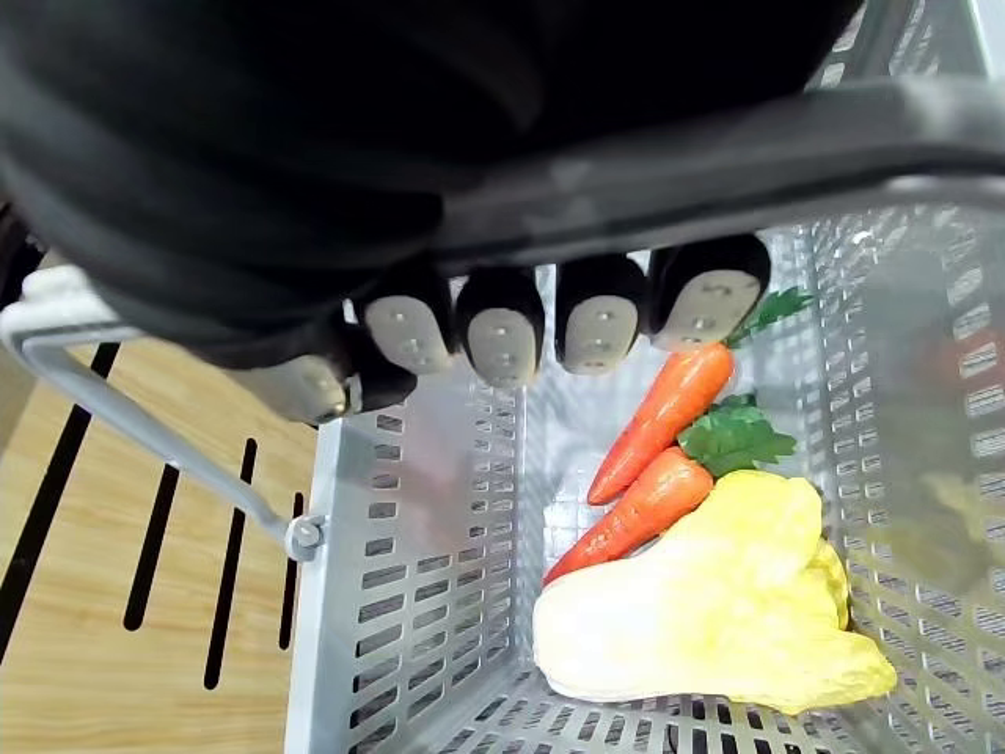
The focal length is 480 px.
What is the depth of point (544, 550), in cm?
35.8
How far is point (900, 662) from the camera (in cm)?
19.6
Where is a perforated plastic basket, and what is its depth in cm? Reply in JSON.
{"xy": [451, 490], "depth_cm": 27.1}
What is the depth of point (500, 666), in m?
0.29
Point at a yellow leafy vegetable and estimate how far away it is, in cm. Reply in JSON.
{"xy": [762, 632], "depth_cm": 23.6}
